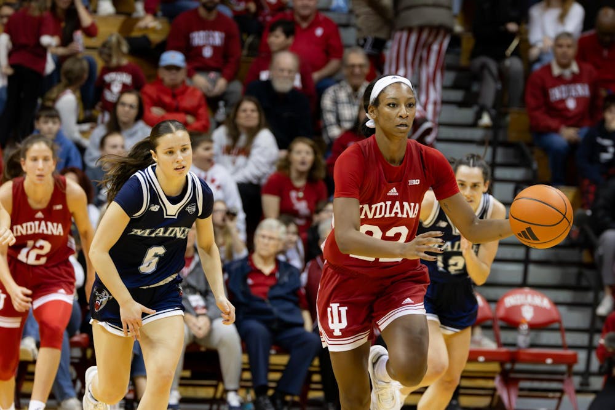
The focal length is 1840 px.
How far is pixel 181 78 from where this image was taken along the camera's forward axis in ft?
61.8

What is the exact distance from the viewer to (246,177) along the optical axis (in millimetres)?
17984

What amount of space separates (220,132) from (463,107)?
4.06 m

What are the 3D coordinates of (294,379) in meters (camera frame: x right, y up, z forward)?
(-0.11, -1.40, 14.71)

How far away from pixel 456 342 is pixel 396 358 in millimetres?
2788

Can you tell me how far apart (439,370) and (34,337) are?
450 centimetres

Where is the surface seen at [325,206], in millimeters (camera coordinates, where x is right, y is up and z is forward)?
(162, -11, 16969)

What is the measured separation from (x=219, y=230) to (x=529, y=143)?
5.76 m

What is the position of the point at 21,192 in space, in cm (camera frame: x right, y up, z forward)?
(-194, 8, 1251)

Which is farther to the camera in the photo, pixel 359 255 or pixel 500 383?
pixel 500 383

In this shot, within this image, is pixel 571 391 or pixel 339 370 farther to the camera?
pixel 571 391

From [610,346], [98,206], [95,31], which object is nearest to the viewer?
[610,346]

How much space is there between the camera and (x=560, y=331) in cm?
1758

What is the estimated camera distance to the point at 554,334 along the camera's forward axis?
17.8 metres

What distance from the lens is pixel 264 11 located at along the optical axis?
73.3 feet

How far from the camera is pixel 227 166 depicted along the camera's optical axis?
18172 mm

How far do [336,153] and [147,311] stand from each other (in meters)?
8.60

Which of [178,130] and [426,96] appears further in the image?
[426,96]

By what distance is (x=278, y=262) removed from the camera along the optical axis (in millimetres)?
15945

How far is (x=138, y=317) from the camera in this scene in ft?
31.7

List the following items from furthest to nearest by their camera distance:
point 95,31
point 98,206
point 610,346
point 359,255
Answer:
point 95,31 → point 98,206 → point 610,346 → point 359,255

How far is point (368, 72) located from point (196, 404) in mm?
5521

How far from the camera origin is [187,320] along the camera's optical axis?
583 inches
